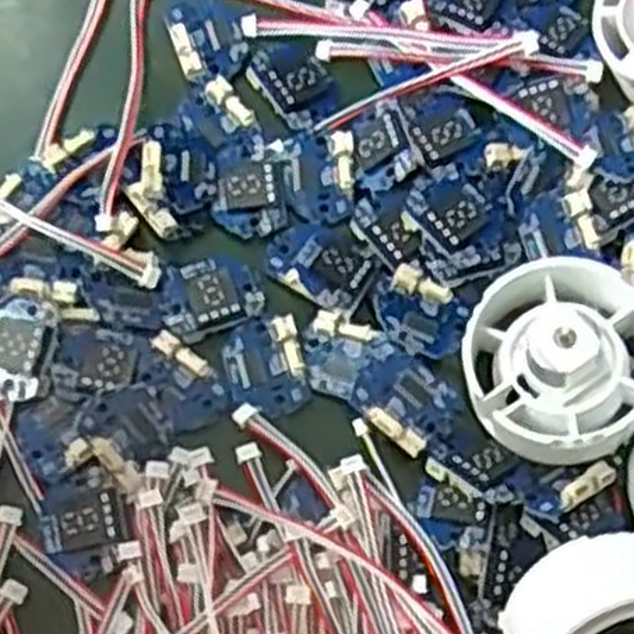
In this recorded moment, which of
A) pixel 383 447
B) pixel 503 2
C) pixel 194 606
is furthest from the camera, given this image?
pixel 503 2

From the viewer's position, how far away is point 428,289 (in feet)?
1.019

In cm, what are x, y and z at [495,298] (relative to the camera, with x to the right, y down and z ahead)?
(5.1, -0.5, 30.0)

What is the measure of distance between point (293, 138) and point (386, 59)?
4.1 cm

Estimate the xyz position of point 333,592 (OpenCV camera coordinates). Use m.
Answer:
(0.004, 0.073, 0.279)

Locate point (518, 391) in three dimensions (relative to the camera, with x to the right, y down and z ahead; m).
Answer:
(0.057, 0.021, 0.295)

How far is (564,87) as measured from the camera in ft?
1.090

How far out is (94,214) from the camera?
318mm

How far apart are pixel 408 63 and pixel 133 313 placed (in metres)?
0.117

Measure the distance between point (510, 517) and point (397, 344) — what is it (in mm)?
59

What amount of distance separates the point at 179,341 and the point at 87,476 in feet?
0.151

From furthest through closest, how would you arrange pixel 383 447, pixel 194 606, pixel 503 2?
pixel 503 2, pixel 383 447, pixel 194 606

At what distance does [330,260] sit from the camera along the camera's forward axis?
31.0 cm

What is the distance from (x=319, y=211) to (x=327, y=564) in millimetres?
108

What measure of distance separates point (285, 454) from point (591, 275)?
0.100 metres

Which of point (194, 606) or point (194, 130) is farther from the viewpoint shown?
point (194, 130)

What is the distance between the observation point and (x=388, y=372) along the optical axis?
0.302 metres

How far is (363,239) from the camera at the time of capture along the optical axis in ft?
1.045

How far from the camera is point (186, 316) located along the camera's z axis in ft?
1.018

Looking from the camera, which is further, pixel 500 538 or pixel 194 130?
pixel 194 130

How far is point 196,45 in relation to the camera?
33.7 centimetres

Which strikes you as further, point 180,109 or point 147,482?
point 180,109

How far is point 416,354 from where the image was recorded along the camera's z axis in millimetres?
306
